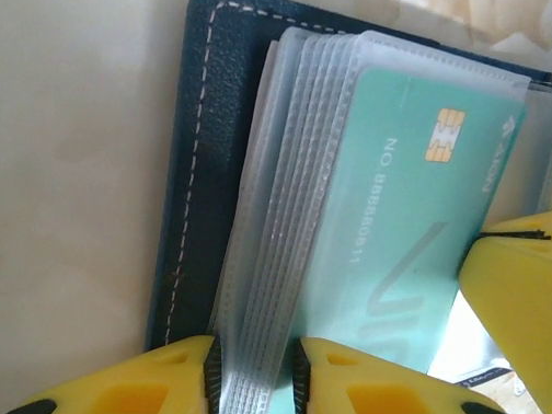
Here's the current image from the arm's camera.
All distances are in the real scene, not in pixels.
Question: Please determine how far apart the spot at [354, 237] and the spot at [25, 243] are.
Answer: roughly 0.060 m

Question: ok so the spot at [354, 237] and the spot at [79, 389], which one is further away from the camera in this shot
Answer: the spot at [354, 237]

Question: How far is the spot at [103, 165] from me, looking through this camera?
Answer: roughly 0.072 m

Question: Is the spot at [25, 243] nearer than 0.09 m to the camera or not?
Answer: yes

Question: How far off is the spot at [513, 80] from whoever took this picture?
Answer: roughly 0.099 m

